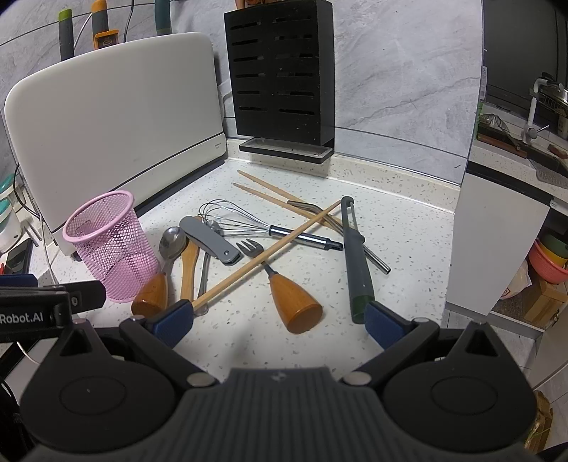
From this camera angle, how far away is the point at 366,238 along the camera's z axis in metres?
0.305

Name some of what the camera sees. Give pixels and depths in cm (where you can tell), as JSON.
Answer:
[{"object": "wooden handle", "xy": [156, 281], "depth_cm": 24.8}, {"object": "empty pink mesh cup", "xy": [112, 245]}, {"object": "black slotted knife rack", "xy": [280, 75], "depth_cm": 33.4}, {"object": "white cabinet", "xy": [497, 242], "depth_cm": 72.2}, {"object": "wire whisk", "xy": [249, 224]}, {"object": "wooden-handled fork", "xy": [284, 288], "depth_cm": 21.8}]

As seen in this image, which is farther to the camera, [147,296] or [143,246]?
[143,246]

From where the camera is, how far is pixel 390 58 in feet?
0.918

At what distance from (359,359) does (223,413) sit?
17.1 centimetres

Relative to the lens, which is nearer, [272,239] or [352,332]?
[352,332]

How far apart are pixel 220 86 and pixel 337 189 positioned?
30.6 cm

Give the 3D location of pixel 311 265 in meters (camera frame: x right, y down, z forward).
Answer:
(0.032, 0.026, 0.275)

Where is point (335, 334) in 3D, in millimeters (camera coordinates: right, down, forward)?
(45, 78, 208)

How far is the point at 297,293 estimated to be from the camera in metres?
0.213

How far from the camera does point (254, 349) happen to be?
0.202 meters

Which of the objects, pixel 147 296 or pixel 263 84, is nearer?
pixel 147 296

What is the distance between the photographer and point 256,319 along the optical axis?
22.6 cm

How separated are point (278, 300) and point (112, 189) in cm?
30.4

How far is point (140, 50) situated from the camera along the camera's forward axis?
0.279 meters

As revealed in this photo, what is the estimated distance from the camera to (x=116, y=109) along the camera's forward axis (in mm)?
294

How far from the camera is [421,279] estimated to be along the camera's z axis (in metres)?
0.244

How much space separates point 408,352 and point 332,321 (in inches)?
6.13
